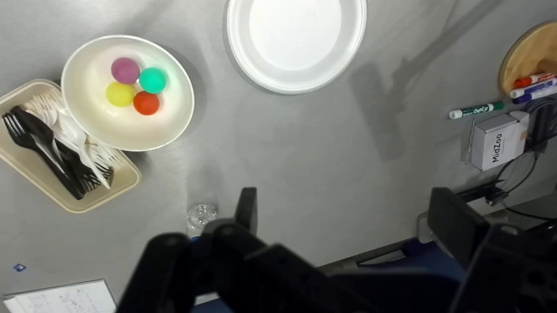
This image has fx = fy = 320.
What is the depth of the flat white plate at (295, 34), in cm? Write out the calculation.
Real span ≈ 21.9 cm
Opposite edges: (228, 47), (359, 47)
Apparent span = 359 - 228 = 131 px
Distance = focal length · real span / apparent span = 320 · 21.9 / 131 = 53.5 cm
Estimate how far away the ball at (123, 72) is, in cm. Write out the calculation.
Real span ≈ 3.9 cm
Opposite edges: (119, 82), (131, 59)
Apparent span = √((131 - 119)² + (82 - 59)²) = 26 px
Distance = focal length · real span / apparent span = 320 · 3.9 / 26 = 48.0 cm
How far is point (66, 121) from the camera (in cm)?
51.7
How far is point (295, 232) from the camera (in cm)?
76.0
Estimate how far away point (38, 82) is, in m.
0.448
